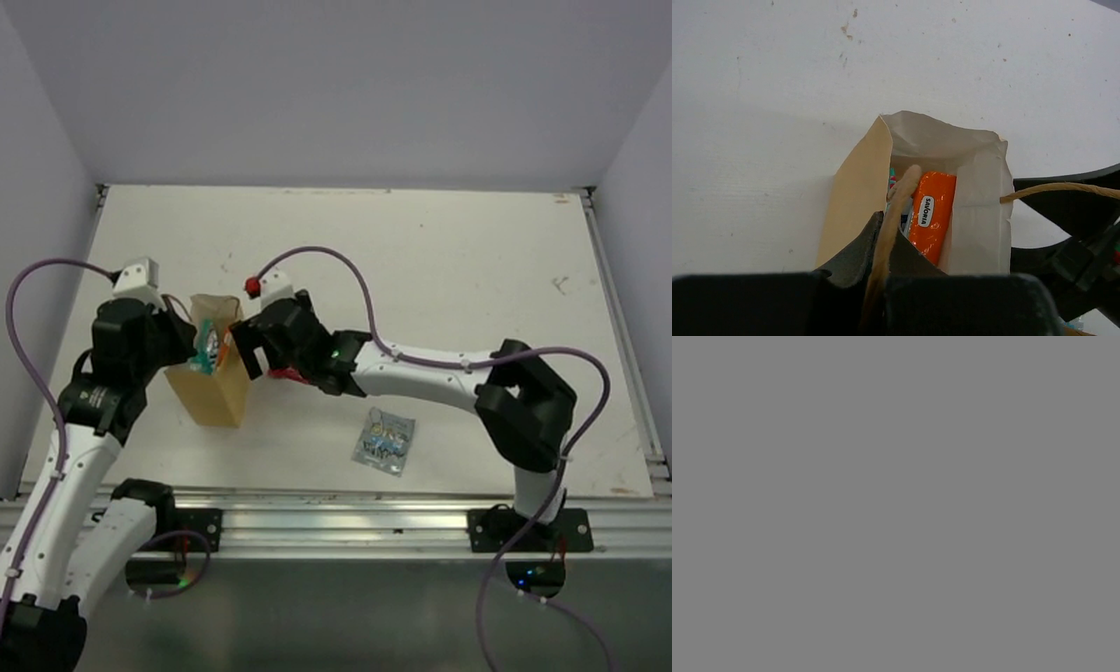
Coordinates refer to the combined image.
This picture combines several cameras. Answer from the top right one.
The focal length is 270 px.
[request] How far off is the orange-red snack packet at column 931, row 213 from whoever took this picture? (in cm)
[reply] 19.9 cm
[request] Any idea how far the surface at column 924, row 77 is from the orange-red snack packet at column 931, row 213? (in cm)
[reply] 26.4 cm
[request] The surface at column 1028, row 147 from the surface at column 710, row 17, distance? (in cm)
[reply] 47.2 cm
[request] Is the gap between the camera and the surface at column 708, row 181 smaller than 42 cm? Yes or no?
[reply] yes
[request] The surface at column 1041, row 139 — depth? (in cm)
[reply] 45.3 cm
[request] So how far away from us is the surface at column 872, row 162 in this picture? (in cm)
[reply] 17.3 cm
[request] Give me the range from the camera to the surface at column 710, row 17. (in cm)
[reply] 32.0 cm
[request] How far does the surface at column 924, row 77 lie from the point of view of this shot? (in cm)
[reply] 40.2 cm
